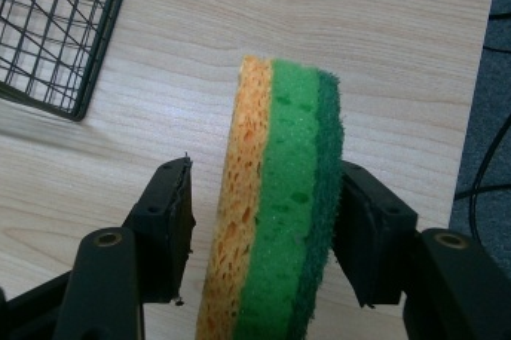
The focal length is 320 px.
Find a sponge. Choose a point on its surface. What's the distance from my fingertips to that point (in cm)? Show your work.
Where the fingertips would meet: pixel (254, 186), depth ≈ 11.2 cm
Sponge: pixel (281, 180), depth ≈ 7.0 cm
Ahead = object depth - fingertip depth = 7.0 - 11.2 = -4.2 cm
Right of the fingertips ≈ 0.2 cm
Down from the fingertips ≈ -0.4 cm
Total distance = sqrt(ahead^2 + right^2 + down^2) = sqrt((-4.2)^2 + 0.2^2 + (-0.4)^2) = 4.2 cm
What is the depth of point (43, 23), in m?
0.185
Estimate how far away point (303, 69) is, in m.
0.081
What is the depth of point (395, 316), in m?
0.162
